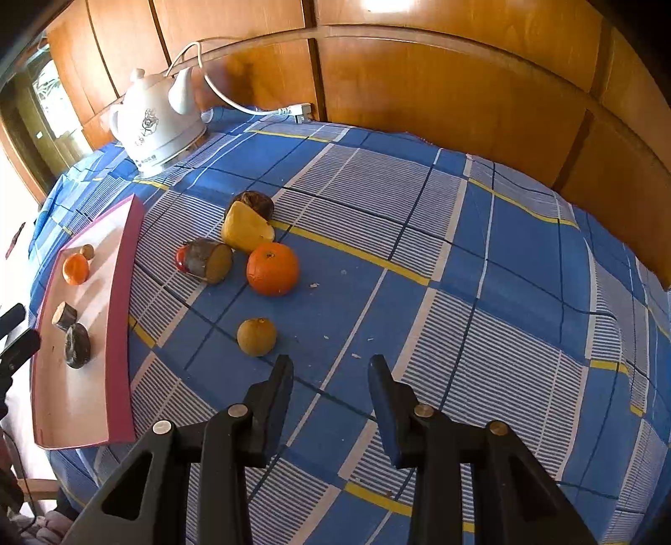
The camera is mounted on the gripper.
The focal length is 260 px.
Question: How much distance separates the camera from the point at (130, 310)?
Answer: 19.6 cm.

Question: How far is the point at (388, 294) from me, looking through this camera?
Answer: 18.8 cm.

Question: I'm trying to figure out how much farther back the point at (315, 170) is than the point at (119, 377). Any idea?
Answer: 12.1 cm.

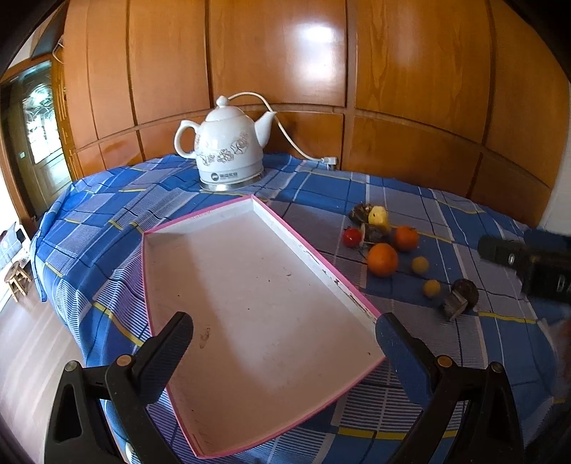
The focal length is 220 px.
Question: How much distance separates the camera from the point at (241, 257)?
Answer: 27.6 cm.

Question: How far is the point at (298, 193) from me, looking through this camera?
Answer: 40.4 cm.

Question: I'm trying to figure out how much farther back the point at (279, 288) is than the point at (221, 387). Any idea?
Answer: 8.3 cm.

